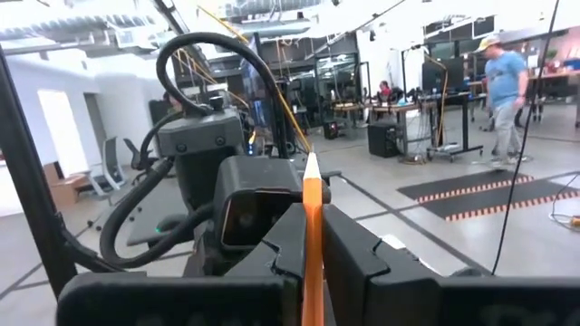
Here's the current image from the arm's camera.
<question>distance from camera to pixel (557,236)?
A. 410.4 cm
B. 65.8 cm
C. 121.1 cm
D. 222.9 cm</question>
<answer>D</answer>
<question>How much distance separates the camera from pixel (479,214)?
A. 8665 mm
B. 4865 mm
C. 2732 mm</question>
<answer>C</answer>
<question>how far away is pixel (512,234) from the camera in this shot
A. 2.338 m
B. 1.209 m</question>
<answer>A</answer>
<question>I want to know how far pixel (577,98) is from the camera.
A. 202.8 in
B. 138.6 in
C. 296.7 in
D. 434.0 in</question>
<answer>A</answer>
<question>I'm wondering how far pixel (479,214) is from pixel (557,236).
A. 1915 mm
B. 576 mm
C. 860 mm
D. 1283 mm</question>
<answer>B</answer>
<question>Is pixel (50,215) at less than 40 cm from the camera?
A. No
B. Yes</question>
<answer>A</answer>
